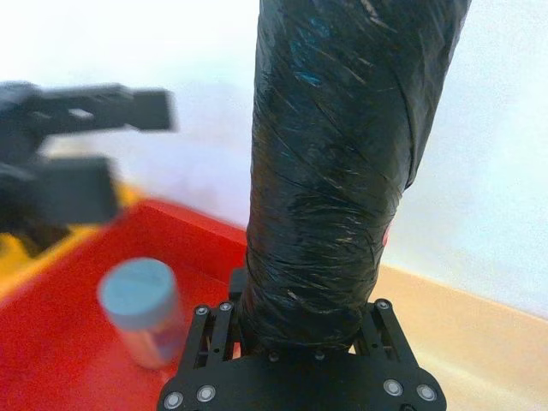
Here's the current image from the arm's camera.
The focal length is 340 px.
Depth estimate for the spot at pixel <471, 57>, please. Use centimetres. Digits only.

16.5

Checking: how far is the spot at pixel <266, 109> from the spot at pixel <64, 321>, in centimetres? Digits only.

29.7

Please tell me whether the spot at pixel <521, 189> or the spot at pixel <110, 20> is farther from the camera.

spot at pixel <110, 20>

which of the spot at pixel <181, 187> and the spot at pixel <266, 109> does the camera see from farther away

spot at pixel <181, 187>

